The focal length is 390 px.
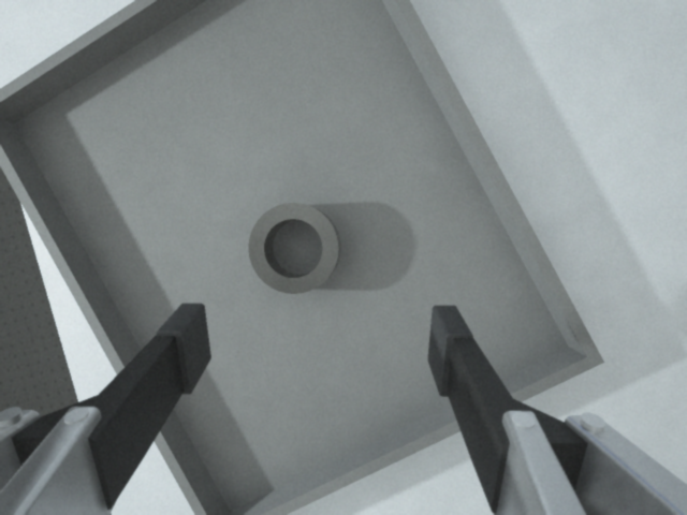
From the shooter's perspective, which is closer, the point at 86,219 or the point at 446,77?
the point at 446,77

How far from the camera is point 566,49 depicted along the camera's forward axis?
21.3 centimetres

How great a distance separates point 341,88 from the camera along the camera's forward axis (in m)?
0.220

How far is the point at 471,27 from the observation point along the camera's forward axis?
0.216 metres

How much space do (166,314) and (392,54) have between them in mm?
202

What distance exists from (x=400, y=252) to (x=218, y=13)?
0.570ft

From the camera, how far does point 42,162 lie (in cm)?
23.7

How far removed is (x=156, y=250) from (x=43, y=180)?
0.081m

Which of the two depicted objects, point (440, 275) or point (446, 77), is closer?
point (446, 77)

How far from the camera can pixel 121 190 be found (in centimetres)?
23.4

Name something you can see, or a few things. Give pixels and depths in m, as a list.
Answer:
- tray (246, 134): 0.226 m

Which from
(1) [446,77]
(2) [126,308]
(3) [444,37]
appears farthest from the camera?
(2) [126,308]

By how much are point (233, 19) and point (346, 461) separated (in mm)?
264

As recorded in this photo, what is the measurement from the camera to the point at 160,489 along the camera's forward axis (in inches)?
9.70

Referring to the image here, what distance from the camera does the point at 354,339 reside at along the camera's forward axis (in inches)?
8.98

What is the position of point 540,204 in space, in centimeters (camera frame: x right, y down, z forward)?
(11.1, -3.0, 21.9)

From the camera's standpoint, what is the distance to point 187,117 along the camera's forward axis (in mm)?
228

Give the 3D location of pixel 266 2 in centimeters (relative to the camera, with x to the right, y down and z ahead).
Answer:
(-4.4, -14.6, 22.1)
